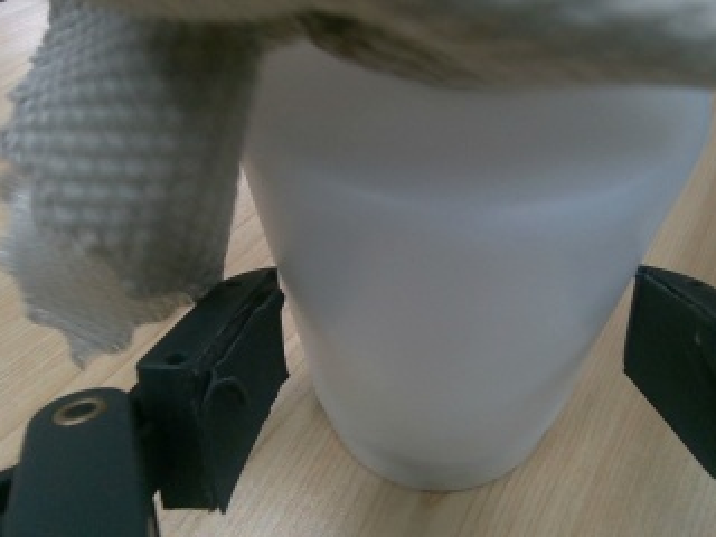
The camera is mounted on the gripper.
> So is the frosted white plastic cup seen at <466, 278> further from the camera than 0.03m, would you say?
yes
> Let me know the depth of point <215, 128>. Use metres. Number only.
0.06
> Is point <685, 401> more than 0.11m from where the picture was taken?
no
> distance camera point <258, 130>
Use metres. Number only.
0.06
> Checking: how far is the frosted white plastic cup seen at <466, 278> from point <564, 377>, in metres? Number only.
0.05
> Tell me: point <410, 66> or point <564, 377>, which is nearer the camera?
point <410, 66>
